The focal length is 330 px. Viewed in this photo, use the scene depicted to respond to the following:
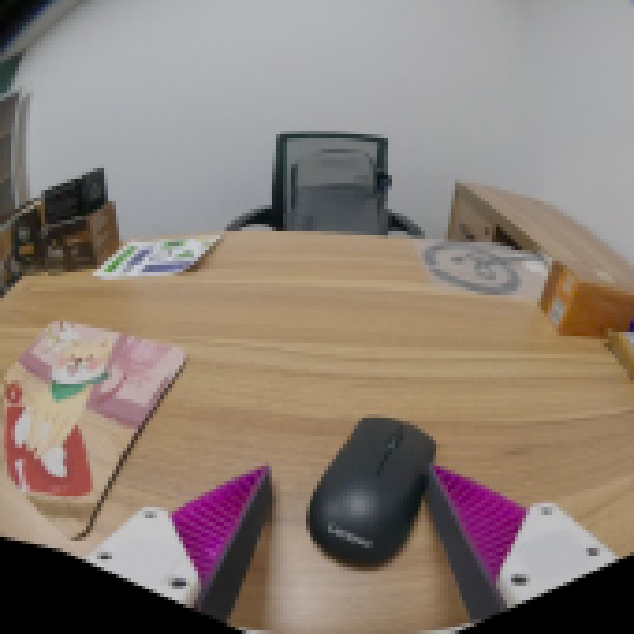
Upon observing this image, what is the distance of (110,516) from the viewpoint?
155 millimetres

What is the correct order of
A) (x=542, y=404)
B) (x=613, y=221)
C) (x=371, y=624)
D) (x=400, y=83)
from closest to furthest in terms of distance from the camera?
1. (x=371, y=624)
2. (x=542, y=404)
3. (x=613, y=221)
4. (x=400, y=83)

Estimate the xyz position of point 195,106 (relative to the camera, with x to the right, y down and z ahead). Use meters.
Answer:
(-0.648, -1.093, 1.317)

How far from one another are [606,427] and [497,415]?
5.19 inches

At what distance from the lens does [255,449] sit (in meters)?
0.212

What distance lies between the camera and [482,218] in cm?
91.4

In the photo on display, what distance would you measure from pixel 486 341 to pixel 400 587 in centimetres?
26.1

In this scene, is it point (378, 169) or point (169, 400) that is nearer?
point (169, 400)

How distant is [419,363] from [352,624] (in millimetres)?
224

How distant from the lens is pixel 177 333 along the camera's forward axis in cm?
31.9

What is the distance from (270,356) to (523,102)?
1.840m

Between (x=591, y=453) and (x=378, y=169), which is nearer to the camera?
(x=591, y=453)

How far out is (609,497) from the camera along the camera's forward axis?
146mm

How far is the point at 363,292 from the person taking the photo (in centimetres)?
38.2

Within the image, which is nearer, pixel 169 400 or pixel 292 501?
pixel 292 501

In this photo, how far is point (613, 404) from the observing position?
227 millimetres

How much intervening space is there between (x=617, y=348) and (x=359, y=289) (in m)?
0.356

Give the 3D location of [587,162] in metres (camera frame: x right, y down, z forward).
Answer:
(1.023, -0.659, 0.820)

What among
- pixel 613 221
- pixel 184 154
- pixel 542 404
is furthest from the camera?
pixel 184 154

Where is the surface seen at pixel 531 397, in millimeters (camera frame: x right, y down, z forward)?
(195, 70, 245)

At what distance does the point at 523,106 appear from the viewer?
1.168 meters

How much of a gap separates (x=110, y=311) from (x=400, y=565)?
0.410 meters

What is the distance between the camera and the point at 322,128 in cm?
139.4
